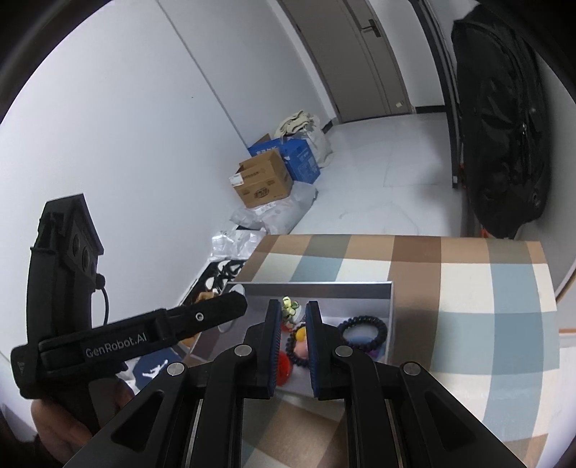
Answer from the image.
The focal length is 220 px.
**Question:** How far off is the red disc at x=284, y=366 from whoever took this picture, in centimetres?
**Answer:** 20.3 centimetres, roughly.

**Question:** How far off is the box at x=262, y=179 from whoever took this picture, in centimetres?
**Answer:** 105.9 centimetres, roughly.

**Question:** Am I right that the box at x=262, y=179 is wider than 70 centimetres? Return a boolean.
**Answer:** false

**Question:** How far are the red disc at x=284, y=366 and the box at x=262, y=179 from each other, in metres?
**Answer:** Roughly 0.986 metres.

